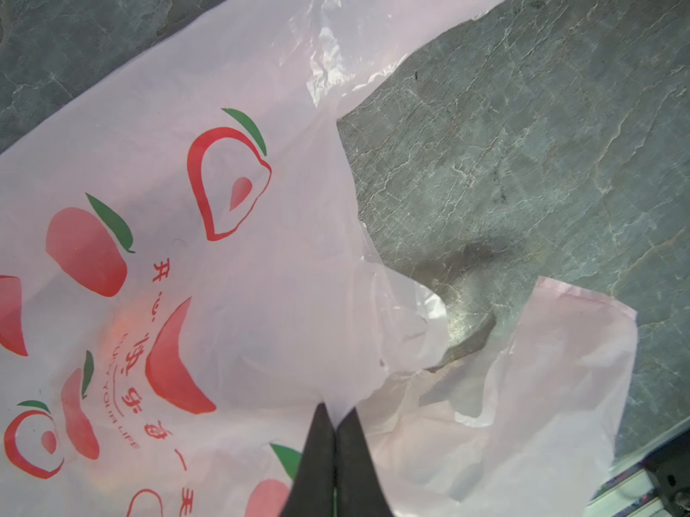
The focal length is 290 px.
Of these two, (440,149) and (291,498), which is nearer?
(291,498)

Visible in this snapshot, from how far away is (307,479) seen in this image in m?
0.07

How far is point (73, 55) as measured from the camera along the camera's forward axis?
0.674ft

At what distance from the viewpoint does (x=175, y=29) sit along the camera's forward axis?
0.21m

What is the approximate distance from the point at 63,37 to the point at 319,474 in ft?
1.05

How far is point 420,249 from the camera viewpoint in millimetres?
243

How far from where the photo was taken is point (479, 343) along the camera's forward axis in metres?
0.25

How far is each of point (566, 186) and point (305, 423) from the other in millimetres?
284

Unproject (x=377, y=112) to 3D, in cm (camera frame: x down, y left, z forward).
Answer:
(-10.8, -2.5, 23.2)

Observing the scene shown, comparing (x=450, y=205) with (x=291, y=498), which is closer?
(x=291, y=498)

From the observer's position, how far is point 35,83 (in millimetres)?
204

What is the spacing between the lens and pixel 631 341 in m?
0.25

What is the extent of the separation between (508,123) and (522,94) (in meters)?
0.02

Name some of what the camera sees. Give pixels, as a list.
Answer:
- pale-pink plastic bag (224, 268)

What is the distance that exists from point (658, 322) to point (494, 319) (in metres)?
0.14

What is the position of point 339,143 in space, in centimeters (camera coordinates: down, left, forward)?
(-8.7, 0.5, 23.4)

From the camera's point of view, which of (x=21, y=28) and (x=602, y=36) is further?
(x=602, y=36)

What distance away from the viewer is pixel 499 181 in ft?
0.81
